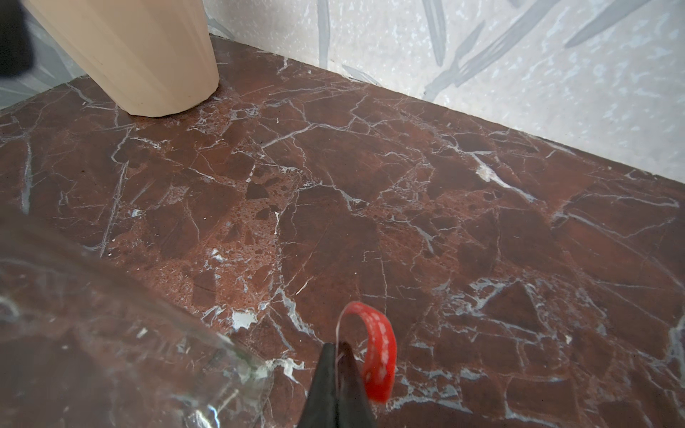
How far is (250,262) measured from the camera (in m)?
0.224

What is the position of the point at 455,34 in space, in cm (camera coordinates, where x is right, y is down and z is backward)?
(16.1, -22.4, -32.0)

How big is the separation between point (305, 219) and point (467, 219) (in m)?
0.168

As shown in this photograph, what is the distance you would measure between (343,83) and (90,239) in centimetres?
38.2

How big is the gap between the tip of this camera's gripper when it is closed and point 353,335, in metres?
0.101

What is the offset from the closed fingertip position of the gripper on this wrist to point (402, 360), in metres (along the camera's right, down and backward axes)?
(0.050, 0.050, -0.083)

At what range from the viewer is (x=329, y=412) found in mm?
62

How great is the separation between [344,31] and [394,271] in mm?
379

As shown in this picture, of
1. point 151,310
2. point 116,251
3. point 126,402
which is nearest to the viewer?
point 126,402

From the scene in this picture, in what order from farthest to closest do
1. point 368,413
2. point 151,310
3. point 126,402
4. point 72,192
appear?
point 72,192 → point 151,310 → point 126,402 → point 368,413

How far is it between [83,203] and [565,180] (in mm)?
544

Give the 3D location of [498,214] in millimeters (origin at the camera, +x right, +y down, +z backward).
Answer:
(171, -1, -250)

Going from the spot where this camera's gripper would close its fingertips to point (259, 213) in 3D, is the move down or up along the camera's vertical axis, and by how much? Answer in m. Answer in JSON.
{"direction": "up", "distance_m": 0.052}

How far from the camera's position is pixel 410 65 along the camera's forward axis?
37.2cm

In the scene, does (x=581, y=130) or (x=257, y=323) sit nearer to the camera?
(x=257, y=323)

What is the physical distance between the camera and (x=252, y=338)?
7.41 inches

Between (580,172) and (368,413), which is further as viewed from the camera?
(580,172)

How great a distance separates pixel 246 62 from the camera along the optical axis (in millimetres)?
453

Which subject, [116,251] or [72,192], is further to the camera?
[72,192]

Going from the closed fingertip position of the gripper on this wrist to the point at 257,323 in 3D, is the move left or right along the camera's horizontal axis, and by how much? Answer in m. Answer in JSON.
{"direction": "left", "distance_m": 0.063}

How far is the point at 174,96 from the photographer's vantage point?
13.26 inches

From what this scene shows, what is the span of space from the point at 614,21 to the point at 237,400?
469 millimetres

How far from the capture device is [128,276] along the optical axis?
0.219 metres

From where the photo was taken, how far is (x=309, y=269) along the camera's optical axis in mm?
220

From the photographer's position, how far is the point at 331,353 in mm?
85

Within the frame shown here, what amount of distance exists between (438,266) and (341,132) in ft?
0.671

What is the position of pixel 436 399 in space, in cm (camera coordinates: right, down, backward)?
(7.0, 11.8, -16.5)
